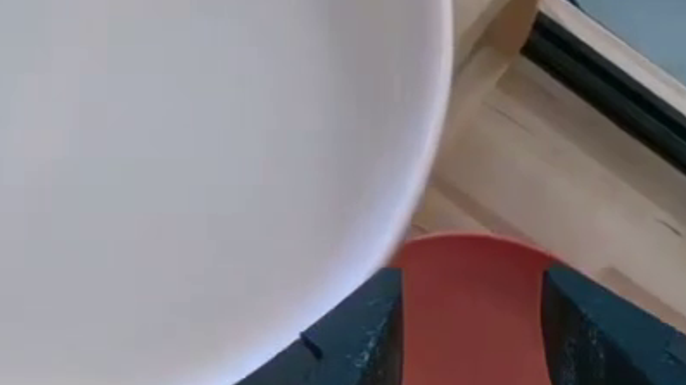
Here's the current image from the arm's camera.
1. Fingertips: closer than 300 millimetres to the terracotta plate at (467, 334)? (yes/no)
yes
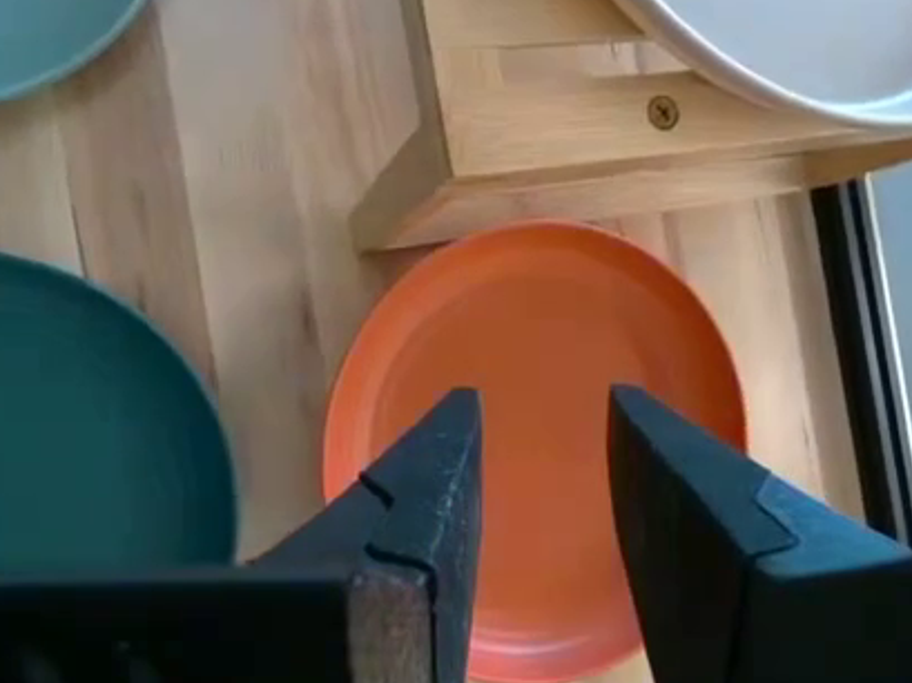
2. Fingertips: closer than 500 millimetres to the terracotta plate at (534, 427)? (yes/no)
yes
